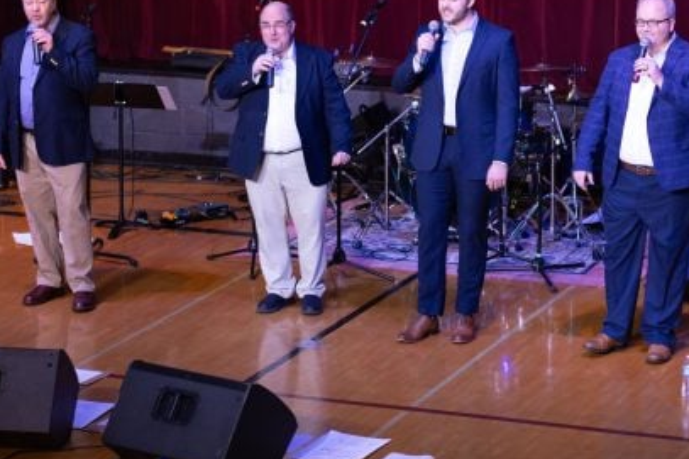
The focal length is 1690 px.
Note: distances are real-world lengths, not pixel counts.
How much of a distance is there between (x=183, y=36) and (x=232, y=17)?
49 cm

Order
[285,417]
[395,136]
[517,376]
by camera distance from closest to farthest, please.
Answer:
[285,417] → [517,376] → [395,136]

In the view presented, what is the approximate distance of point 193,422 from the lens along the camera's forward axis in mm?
6362

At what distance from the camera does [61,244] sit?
908 centimetres

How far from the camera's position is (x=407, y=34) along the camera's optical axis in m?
12.3

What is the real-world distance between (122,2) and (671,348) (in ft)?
22.1

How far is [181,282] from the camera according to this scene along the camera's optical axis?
9551mm

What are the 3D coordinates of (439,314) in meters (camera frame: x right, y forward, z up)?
(0.47, 8.34, -0.42)

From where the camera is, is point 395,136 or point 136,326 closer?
point 136,326

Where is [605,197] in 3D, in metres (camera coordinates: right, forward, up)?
(1.24, 8.02, 0.15)

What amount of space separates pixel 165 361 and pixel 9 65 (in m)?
1.83

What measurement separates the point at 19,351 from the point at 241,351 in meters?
1.62

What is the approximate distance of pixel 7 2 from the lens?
13.7 meters

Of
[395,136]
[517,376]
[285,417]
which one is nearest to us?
[285,417]

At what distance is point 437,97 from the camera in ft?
26.4

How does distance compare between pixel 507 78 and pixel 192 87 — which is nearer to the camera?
pixel 507 78

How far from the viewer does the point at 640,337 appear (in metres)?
8.33

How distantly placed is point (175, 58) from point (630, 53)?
18.4ft

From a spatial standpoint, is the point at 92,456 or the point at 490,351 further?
the point at 490,351

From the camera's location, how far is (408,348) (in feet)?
27.1

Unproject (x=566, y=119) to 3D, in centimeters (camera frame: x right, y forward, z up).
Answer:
(150, 1144, 75)

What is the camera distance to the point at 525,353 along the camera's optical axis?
26.8 ft

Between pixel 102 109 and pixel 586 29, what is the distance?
392 centimetres
